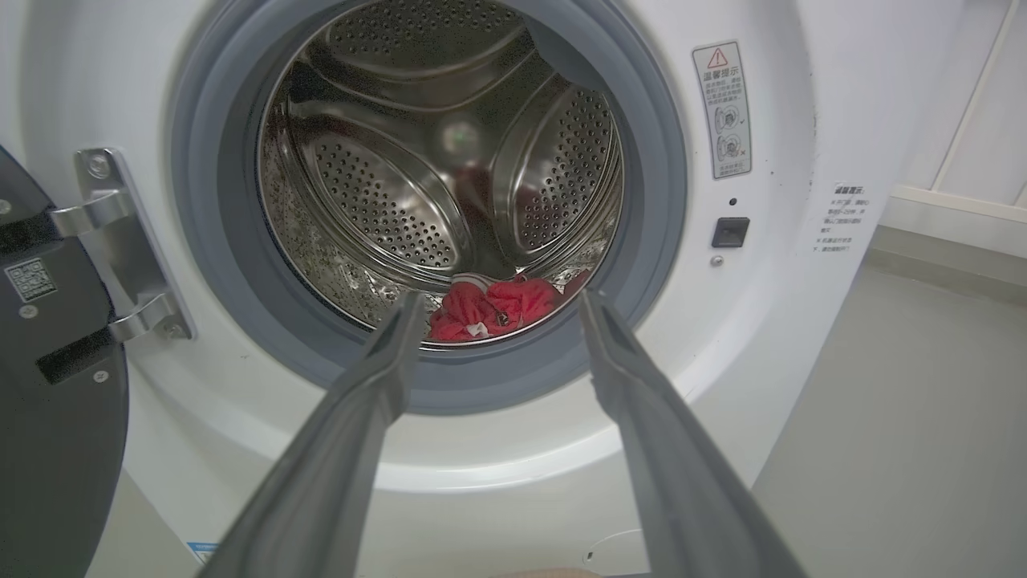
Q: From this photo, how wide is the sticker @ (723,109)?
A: From the image, the width of the sticker @ (723,109) is estimated at 2.6 cm.
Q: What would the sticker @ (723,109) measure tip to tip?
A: Tip to tip, the sticker @ (723,109) measures about 8.2 cm.
